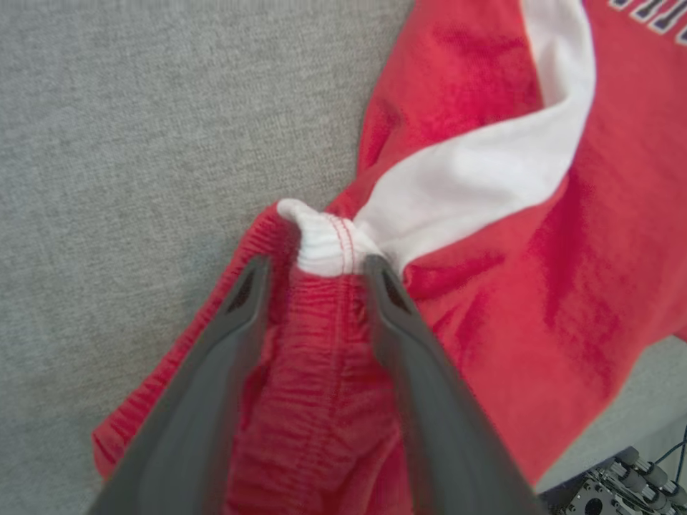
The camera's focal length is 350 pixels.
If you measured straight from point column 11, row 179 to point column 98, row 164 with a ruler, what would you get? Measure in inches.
about 1.0 in
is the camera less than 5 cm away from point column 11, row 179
no
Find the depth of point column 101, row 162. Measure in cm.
about 9.8 cm
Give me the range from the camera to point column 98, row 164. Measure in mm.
about 98 mm
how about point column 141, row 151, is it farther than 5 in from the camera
no
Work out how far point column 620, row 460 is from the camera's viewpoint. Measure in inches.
about 7.8 in
